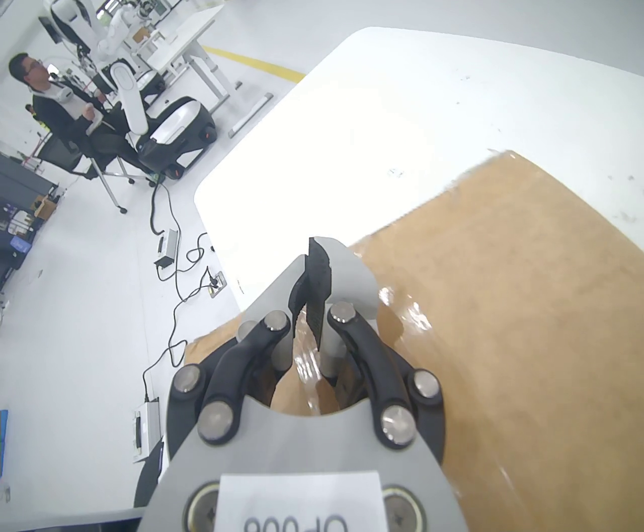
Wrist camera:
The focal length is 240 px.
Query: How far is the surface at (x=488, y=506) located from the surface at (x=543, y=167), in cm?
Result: Around 32.1 cm.
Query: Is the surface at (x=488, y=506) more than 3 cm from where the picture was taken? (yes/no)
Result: Yes
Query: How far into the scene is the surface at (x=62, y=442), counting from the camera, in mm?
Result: Estimated at 1434 mm.
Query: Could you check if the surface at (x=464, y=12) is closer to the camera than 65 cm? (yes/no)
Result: No
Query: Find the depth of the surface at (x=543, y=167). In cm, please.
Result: 24.3 cm.
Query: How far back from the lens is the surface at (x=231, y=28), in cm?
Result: That's 324.7 cm.
